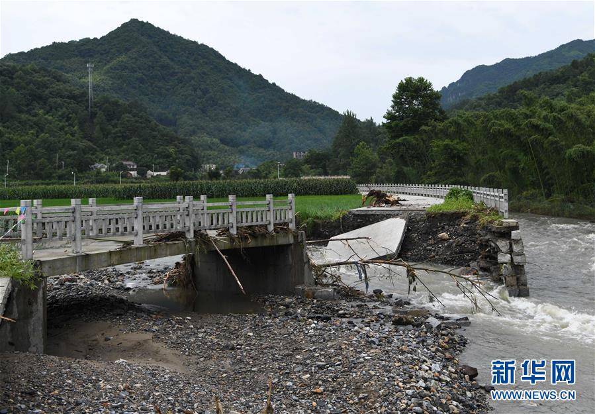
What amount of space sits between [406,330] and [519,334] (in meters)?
2.92

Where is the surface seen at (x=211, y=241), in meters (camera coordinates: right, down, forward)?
(-2.35, 0.94, 14.64)

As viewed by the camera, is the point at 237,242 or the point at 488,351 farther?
the point at 237,242

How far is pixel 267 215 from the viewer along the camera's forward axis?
16.8 meters

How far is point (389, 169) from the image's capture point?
76500 mm

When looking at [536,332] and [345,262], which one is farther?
[345,262]

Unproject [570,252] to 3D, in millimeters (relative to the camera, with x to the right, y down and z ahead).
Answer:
(12248, 2022, 24125)

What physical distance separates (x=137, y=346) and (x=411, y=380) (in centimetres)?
577

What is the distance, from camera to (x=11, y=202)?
51.4m

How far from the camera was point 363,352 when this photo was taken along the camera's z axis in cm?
1027

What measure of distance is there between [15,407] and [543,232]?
2874 cm

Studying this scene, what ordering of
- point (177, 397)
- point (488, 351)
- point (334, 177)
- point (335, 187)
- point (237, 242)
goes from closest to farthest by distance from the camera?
point (177, 397), point (488, 351), point (237, 242), point (335, 187), point (334, 177)

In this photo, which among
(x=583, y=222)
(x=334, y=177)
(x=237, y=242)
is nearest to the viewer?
(x=237, y=242)

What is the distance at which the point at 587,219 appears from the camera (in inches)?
1356

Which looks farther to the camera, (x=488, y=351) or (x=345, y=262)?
(x=345, y=262)

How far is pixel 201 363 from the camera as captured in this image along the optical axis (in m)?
10.6

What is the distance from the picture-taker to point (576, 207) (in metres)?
36.4

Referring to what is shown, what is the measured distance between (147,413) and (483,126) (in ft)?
148

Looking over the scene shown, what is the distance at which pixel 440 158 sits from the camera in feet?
183

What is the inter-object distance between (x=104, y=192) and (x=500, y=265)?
4685 cm

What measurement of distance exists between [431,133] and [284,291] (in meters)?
50.0

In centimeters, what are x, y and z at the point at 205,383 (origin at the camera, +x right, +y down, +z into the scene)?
(-159, 304, 928)

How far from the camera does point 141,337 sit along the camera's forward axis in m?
11.9
